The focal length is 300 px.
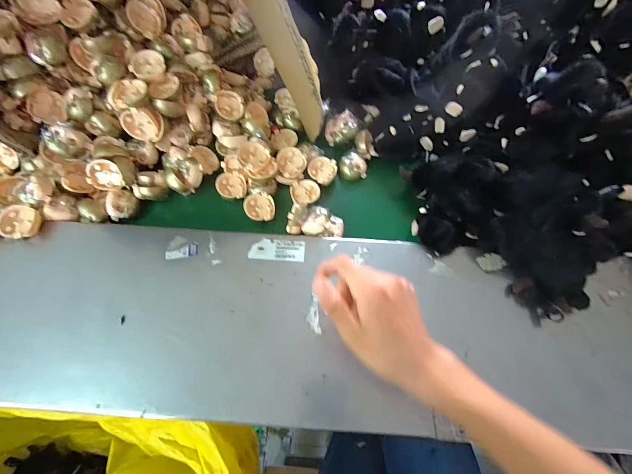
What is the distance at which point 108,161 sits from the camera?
1.476ft

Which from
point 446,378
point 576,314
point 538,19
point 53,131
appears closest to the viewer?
point 446,378

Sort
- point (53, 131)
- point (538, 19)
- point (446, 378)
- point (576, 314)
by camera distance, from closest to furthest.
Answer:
1. point (446, 378)
2. point (576, 314)
3. point (53, 131)
4. point (538, 19)

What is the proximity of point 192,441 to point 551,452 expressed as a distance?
1.426 feet

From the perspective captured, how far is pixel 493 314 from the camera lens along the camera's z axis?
1.332 feet

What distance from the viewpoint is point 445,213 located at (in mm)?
428

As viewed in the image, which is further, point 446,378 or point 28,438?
point 28,438

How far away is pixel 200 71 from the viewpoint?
501 millimetres

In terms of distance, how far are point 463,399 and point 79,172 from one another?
586 mm

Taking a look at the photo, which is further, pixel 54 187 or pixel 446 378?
pixel 54 187

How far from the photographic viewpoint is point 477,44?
45.3cm

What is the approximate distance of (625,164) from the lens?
0.401 m

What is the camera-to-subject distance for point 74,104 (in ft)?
1.440

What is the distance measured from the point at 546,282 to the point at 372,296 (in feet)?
0.909

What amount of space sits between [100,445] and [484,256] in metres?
0.855

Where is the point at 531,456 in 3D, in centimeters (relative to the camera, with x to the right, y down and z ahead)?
(17.9, 18.2, 24.7)

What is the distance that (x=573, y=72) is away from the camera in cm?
38.7

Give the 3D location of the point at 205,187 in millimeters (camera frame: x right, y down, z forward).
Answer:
(-183, -81, 492)

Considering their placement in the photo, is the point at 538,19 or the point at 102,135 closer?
the point at 102,135

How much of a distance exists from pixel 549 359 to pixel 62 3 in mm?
817

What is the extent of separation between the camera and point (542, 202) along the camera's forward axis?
0.390 m

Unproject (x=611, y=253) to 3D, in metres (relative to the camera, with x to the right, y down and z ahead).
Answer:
(0.389, 0.021, 0.391)

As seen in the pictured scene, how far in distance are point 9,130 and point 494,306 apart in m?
0.729
